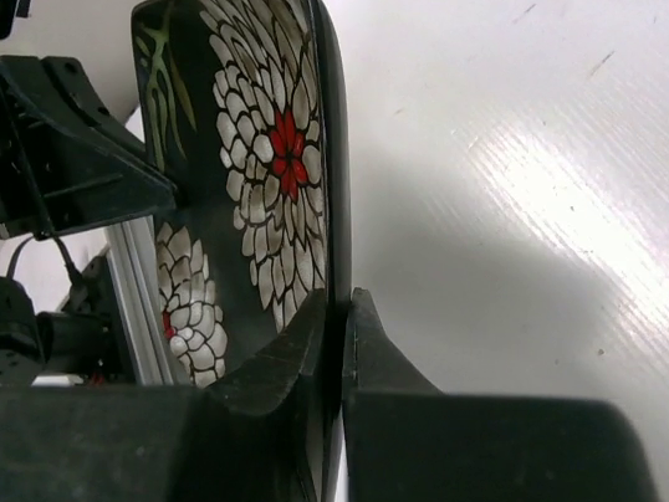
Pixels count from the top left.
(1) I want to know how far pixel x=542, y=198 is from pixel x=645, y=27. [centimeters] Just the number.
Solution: 10.8
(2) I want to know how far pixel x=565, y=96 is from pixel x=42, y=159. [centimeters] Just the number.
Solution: 30.0
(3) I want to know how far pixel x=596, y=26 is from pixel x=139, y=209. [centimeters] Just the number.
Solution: 28.2
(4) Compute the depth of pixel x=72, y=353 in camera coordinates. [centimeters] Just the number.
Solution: 48.1
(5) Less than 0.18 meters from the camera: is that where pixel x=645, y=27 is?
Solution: No.
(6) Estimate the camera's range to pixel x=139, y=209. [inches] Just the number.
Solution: 10.8
